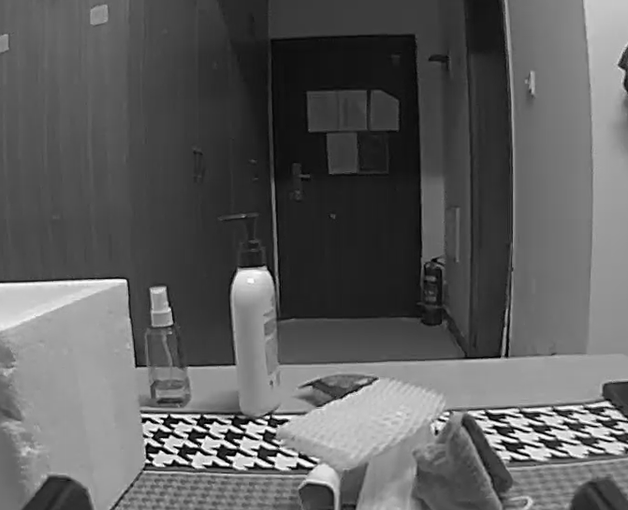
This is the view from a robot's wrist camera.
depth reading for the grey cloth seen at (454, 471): 1.1 ft
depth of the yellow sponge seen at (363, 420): 1.2 ft
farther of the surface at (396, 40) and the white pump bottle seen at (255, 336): the surface at (396, 40)
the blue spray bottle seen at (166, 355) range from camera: 2.0 ft
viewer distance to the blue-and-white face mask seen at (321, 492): 1.0 ft
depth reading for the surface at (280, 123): 13.4 ft
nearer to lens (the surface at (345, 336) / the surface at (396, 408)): the surface at (396, 408)
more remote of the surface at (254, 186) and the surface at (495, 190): the surface at (254, 186)
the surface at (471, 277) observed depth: 9.9 ft
